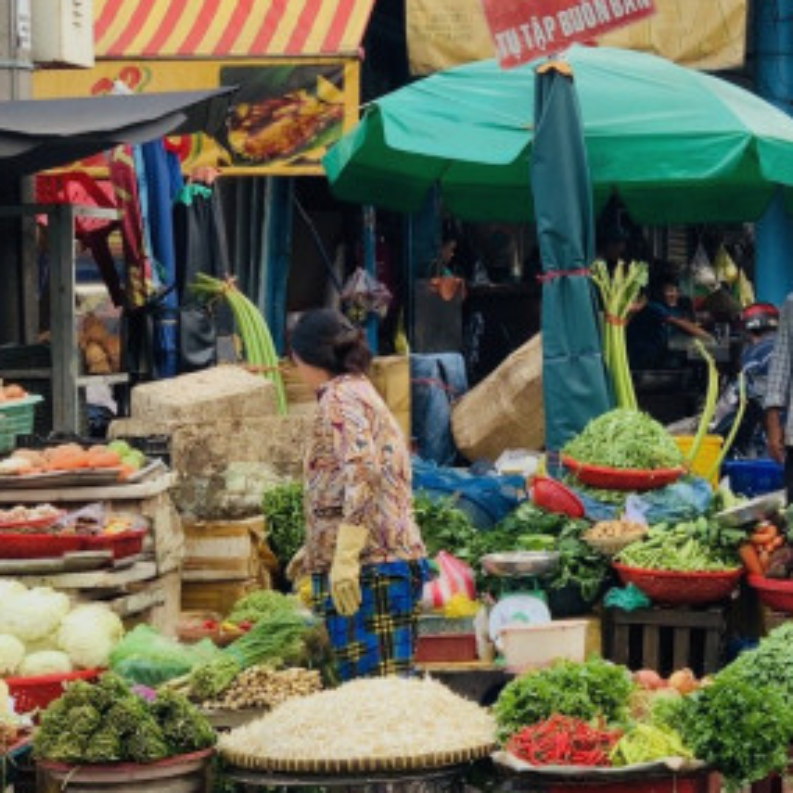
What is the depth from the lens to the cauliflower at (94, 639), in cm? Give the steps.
Opposite edges: (57, 633), (124, 633)
Real size across the line of sight ≈ 26.4 cm
Size in pixels = 124 - 57 = 67 px
Focal length ≈ 2120 px
Distance = focal length × real size / size in pixels = 2120 × 26.4 / 67 = 835.3 cm
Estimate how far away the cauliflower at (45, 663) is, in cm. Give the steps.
Opposite edges: (17, 671), (72, 665)
Real size across the line of sight ≈ 21.4 cm
Size in pixels = √((72 - 17)² + (671 - 665)²) = 55 px
Distance = focal length × real size / size in pixels = 2120 × 21.4 / 55 = 824.9 cm
